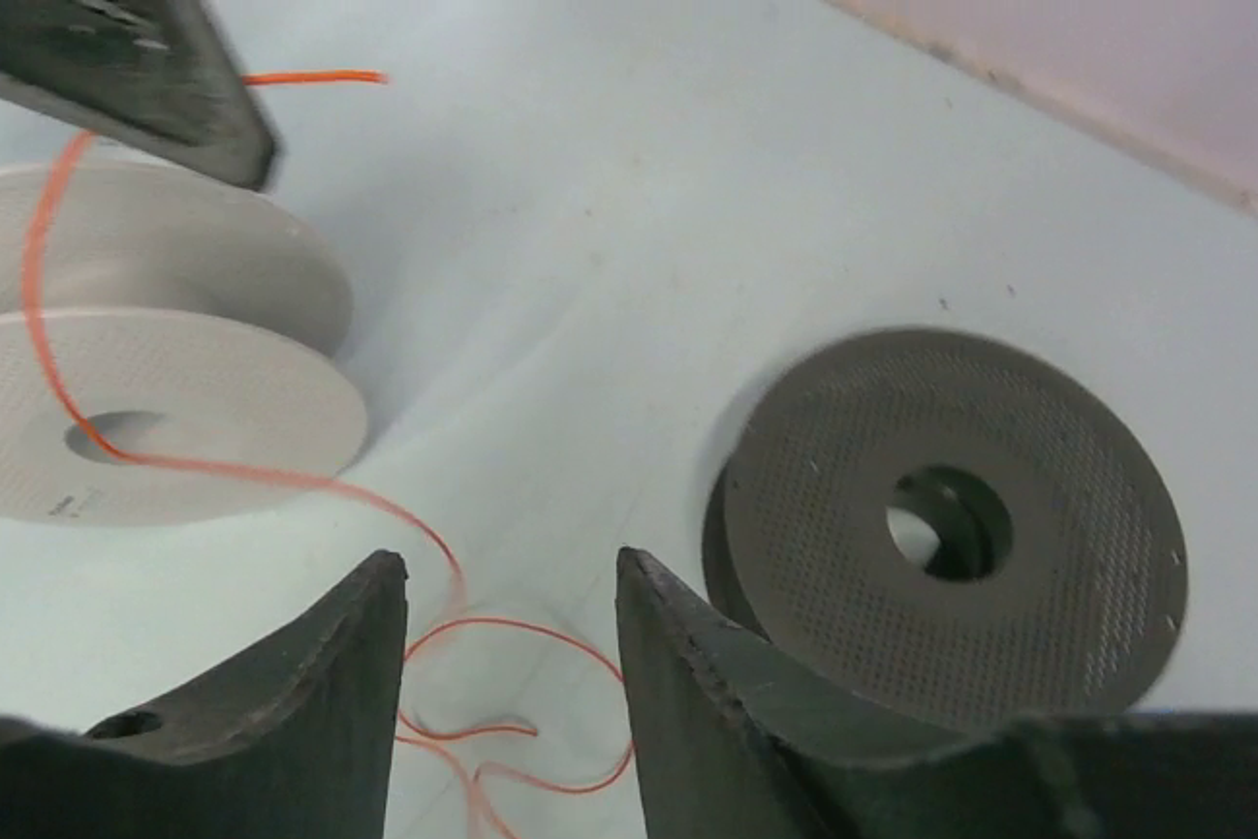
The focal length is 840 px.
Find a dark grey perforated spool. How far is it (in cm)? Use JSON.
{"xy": [1045, 638], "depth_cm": 34.7}
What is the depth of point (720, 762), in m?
0.08
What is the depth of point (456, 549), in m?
0.44
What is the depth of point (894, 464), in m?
0.38
